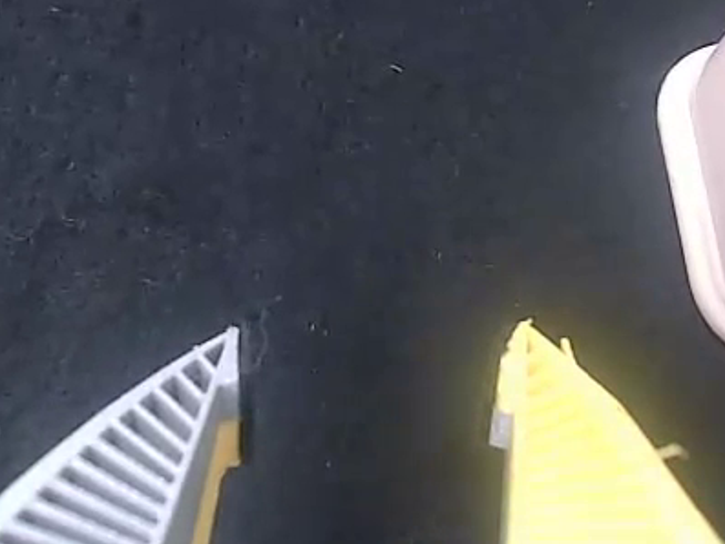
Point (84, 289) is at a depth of 16.6 centimeters.
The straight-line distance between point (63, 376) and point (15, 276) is 2.3 centimeters.
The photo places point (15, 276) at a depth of 16.6 centimeters.
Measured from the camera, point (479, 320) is 17.2 centimeters away.
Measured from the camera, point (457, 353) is 16.9 centimeters away.
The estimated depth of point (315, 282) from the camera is 17.1 centimeters.
